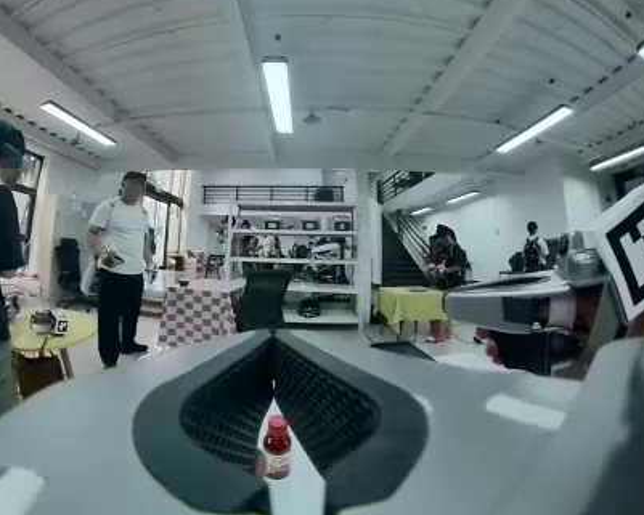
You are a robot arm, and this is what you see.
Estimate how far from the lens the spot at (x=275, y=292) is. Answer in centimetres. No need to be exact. It's about 222cm away.
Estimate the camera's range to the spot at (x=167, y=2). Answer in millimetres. Maybe 921mm.
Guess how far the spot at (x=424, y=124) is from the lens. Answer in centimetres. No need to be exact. Looks like 308cm.
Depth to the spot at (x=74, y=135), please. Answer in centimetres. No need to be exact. 242cm from the camera.
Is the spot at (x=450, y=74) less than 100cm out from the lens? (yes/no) no
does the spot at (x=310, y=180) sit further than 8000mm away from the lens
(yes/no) no
